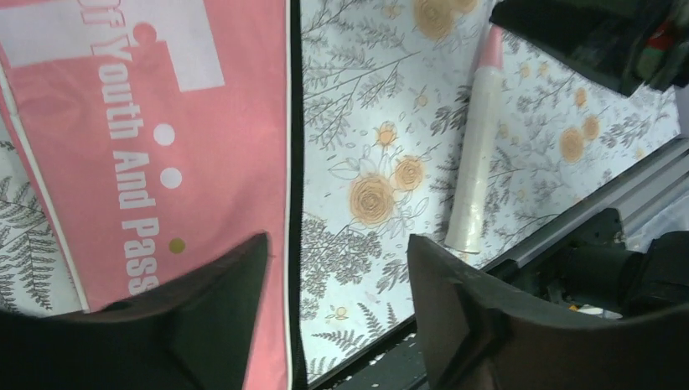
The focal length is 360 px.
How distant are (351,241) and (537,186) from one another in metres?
0.222

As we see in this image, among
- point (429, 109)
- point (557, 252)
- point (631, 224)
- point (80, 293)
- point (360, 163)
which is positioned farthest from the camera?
point (631, 224)

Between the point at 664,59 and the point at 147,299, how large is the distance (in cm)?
21.5

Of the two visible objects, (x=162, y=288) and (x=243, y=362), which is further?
(x=243, y=362)

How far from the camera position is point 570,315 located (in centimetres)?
7.1

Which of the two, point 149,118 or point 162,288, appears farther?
point 149,118

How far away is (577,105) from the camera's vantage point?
1.313 ft

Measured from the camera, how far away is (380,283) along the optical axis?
296 mm

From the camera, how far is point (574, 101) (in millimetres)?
398

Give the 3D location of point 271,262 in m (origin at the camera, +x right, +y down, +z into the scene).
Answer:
(-0.045, 0.043, 0.225)

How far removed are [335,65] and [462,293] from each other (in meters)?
0.226

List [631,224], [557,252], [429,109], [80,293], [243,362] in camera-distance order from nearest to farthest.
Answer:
[243,362], [80,293], [429,109], [557,252], [631,224]

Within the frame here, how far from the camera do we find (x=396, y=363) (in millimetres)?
304

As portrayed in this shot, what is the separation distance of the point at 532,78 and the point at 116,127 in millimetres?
370

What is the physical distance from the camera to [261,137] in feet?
0.730

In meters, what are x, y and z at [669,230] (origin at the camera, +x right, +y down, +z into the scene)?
(0.441, 0.048, 0.486)

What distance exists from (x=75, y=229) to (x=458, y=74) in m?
0.308

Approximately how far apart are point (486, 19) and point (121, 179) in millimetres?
332

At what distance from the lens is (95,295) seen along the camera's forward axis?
0.622 ft

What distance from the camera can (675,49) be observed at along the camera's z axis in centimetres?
15.2

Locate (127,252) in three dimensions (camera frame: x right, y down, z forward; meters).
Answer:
(-0.119, 0.032, 0.195)

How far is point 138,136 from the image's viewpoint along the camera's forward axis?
0.196m

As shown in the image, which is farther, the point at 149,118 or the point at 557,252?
the point at 557,252
